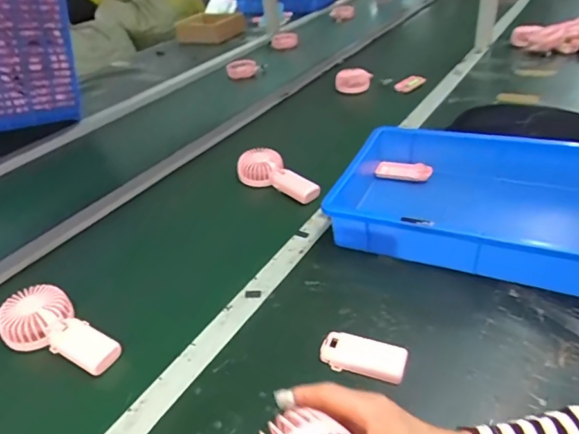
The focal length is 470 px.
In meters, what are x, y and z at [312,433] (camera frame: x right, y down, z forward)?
(0.016, 0.153, 0.330)

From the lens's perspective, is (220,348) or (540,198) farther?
(540,198)

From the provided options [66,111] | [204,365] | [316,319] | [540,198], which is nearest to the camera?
[204,365]

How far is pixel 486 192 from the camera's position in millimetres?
812

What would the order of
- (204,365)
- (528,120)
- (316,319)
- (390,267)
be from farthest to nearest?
(528,120) → (390,267) → (316,319) → (204,365)

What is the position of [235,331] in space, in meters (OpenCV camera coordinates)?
(-0.068, 0.143, 0.583)

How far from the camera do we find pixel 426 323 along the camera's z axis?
0.566 m

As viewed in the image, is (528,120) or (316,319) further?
(528,120)

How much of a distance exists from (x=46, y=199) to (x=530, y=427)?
111.5 centimetres

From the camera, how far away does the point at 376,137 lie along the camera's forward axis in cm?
86.9

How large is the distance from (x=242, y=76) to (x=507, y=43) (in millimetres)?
992

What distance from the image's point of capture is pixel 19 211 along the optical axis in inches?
41.12

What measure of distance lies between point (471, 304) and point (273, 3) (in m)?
1.454

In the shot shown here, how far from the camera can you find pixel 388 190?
0.852 m

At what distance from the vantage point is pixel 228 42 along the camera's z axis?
1904 mm

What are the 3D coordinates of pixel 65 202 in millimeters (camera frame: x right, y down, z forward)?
(-562, -37, 1175)

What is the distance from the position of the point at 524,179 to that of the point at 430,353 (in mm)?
425

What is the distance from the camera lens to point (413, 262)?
0.663 m

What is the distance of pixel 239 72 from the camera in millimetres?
1441

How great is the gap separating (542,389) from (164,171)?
89.4cm

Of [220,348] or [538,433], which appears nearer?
[538,433]

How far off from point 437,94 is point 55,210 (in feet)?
3.433

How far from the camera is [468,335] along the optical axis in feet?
1.792
